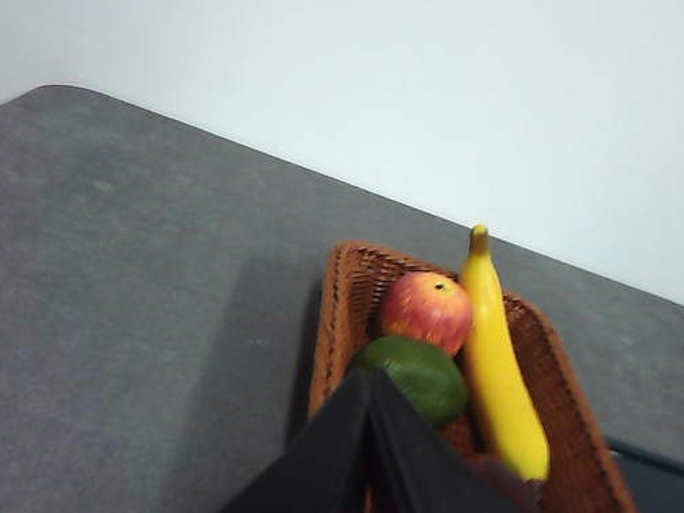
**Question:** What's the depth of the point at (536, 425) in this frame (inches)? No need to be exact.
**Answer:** 16 inches.

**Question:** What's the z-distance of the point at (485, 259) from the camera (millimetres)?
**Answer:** 475 millimetres.

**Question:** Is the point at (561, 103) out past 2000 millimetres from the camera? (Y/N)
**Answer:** N.

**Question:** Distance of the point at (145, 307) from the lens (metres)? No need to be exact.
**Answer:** 0.44 metres.

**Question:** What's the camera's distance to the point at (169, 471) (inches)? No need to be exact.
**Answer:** 13 inches.

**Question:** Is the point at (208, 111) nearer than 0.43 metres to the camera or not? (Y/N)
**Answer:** N.

